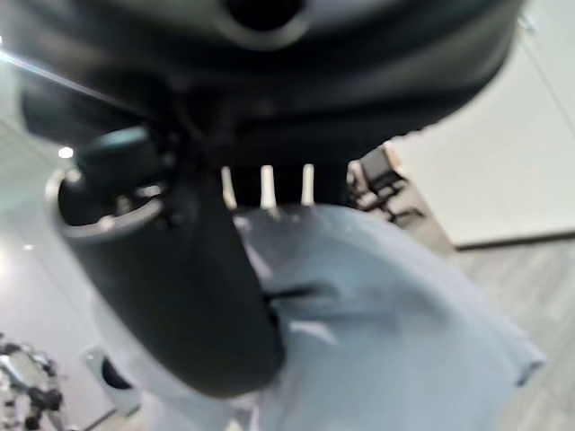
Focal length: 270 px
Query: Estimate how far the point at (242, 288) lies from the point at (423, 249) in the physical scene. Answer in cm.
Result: 6.5 centimetres.
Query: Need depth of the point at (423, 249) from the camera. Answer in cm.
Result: 9.6 centimetres.
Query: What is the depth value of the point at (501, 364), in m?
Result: 0.084 metres.
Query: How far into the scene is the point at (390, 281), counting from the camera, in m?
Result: 0.087 metres.
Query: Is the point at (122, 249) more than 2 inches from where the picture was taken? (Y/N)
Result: Y.
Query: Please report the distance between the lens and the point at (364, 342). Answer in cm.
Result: 7.9 centimetres.
